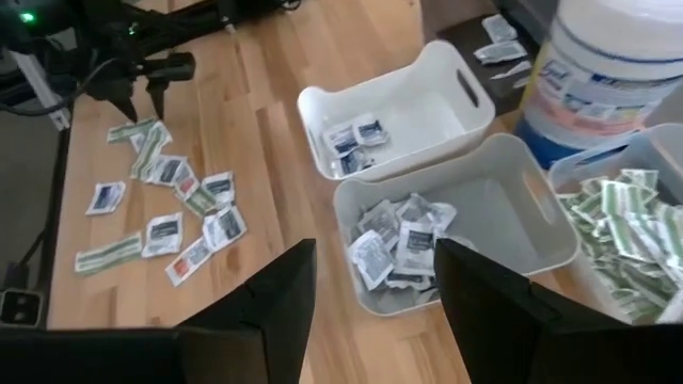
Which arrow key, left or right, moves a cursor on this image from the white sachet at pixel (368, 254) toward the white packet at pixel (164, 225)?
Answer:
Left.
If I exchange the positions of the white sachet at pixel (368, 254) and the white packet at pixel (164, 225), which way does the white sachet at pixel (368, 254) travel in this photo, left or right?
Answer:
Left.
